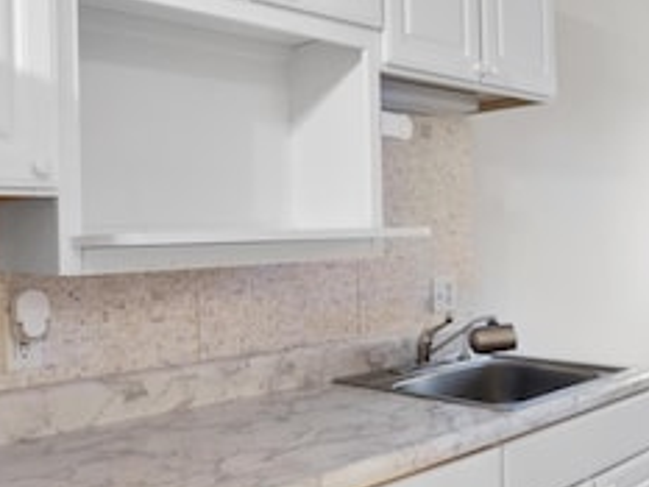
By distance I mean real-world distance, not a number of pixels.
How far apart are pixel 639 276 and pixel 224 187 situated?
2425 millimetres

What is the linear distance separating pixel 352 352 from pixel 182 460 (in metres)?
0.89

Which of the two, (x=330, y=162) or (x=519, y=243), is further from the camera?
(x=519, y=243)

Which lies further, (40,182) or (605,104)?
(605,104)

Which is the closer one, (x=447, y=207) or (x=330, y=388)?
(x=330, y=388)

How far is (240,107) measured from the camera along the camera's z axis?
6.87ft

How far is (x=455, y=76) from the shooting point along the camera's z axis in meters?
2.19

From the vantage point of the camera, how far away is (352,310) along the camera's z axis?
2.46 meters

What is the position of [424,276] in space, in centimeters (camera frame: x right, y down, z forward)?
(34, 11, 271)

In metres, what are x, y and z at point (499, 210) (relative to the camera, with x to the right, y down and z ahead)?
(0.66, -0.12, 3.01)

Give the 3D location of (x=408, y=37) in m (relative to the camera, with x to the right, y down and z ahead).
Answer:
(0.22, -0.53, 2.06)

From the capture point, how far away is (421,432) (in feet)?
5.54

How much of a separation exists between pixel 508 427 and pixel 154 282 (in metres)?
0.90

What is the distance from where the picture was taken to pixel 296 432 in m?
1.72

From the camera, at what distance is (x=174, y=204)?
6.46 ft

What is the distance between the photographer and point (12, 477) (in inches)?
56.6

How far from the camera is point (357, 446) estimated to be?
159 cm

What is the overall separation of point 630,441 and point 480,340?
49 centimetres

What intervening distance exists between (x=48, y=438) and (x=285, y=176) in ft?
2.95

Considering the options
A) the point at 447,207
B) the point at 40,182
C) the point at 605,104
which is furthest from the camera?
the point at 605,104

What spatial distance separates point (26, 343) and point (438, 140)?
5.14ft

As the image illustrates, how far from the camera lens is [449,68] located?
7.10 feet

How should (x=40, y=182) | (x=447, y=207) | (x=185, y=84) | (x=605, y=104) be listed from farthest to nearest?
(x=605, y=104) → (x=447, y=207) → (x=185, y=84) → (x=40, y=182)
